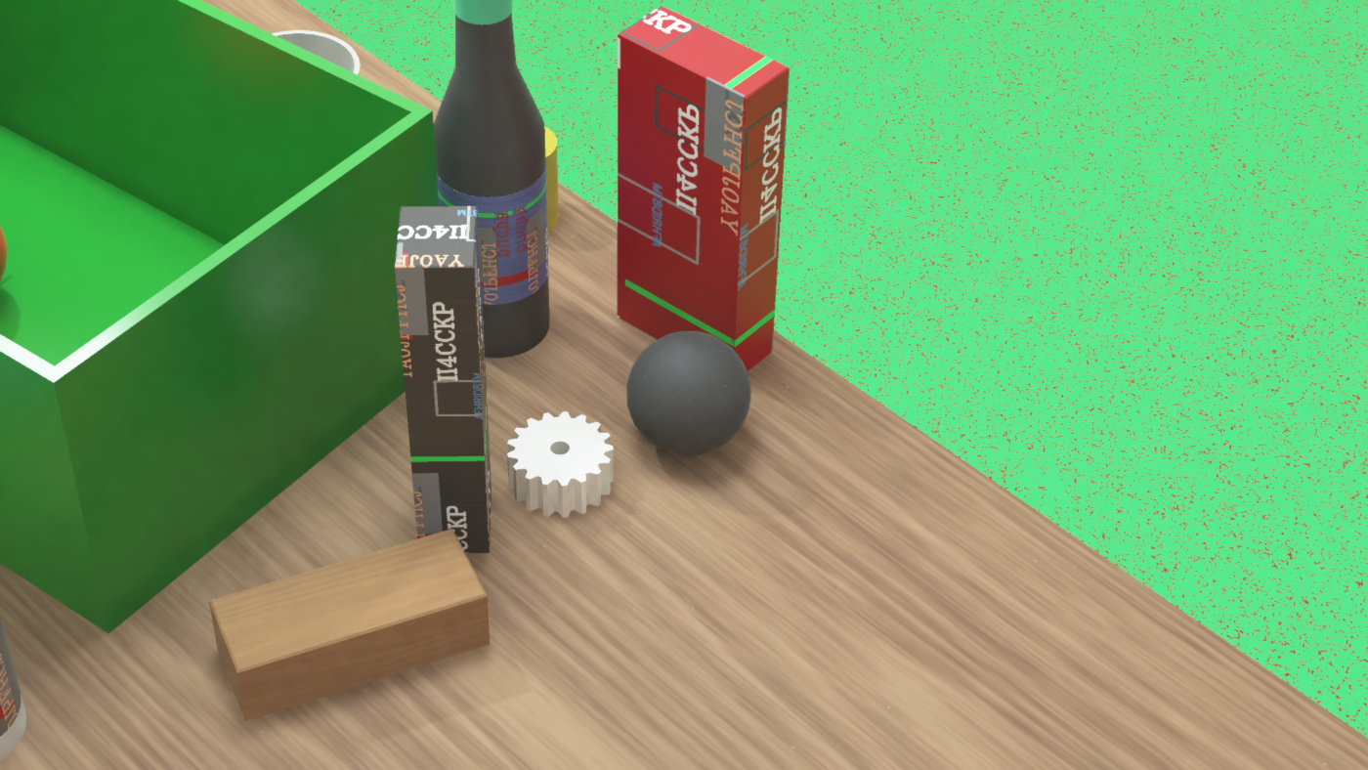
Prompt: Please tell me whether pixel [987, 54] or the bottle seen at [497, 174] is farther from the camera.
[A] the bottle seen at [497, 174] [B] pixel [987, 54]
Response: [B]

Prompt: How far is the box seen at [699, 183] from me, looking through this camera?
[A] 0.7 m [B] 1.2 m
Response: [B]

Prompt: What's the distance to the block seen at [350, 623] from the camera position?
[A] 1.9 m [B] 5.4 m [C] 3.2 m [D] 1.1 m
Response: [D]

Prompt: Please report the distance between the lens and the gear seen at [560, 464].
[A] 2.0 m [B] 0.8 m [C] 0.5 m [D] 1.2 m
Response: [D]

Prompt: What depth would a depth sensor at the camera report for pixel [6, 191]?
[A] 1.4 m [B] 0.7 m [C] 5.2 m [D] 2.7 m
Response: [A]

